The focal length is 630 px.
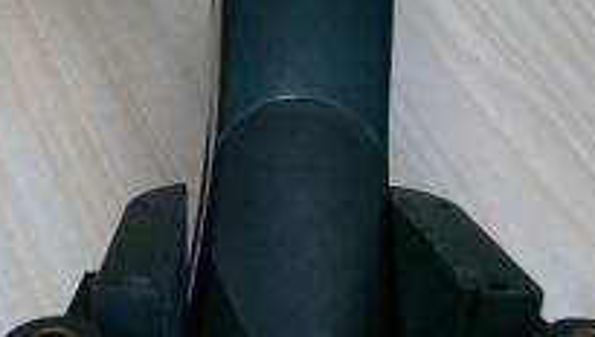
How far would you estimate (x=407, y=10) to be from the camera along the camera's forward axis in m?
0.226

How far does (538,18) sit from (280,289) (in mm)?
182

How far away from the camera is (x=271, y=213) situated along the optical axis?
90 mm

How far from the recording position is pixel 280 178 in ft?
0.303

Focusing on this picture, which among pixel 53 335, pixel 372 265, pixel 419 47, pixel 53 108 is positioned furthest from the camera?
pixel 419 47

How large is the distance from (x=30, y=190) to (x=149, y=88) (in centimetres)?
5.0

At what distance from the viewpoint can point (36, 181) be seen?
0.611 feet

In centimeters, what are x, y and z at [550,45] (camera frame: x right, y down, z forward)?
(8.5, -4.2, 22.8)

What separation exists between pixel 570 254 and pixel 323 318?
14.1cm

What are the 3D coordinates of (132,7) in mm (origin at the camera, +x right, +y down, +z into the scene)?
(-57, -55, 213)

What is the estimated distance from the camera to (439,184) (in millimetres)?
203

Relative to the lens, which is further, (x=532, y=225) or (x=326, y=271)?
(x=532, y=225)

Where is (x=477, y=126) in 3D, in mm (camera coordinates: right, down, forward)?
(57, -13, 212)

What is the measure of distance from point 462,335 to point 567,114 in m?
0.162

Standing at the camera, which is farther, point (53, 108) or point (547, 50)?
point (547, 50)

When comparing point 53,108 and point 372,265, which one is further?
point 53,108

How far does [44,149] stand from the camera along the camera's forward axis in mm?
190

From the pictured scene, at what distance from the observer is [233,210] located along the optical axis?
91 mm

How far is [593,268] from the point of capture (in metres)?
0.199

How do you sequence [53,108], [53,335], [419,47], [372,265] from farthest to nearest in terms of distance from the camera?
[419,47] → [53,108] → [372,265] → [53,335]

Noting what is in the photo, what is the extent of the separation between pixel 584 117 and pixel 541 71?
0.021 meters

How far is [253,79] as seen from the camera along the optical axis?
0.103 metres

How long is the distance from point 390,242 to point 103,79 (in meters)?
0.137
